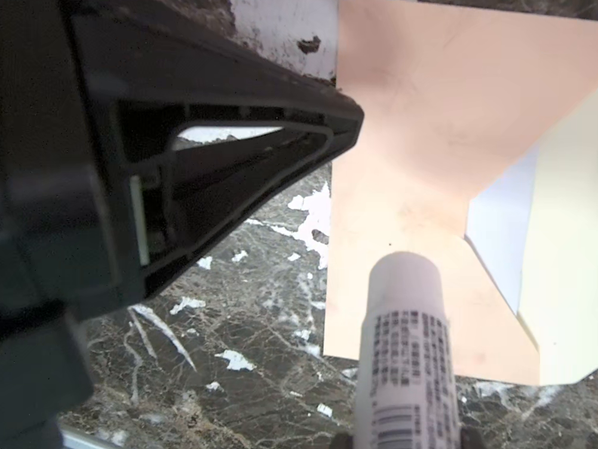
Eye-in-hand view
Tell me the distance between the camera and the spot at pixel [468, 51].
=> 14.3 cm
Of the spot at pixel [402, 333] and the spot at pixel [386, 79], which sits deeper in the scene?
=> the spot at pixel [386, 79]
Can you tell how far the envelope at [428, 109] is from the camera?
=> 15.7 cm
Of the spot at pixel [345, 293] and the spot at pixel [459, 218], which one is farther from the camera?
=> the spot at pixel [345, 293]
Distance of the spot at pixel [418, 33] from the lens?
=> 14.7 cm
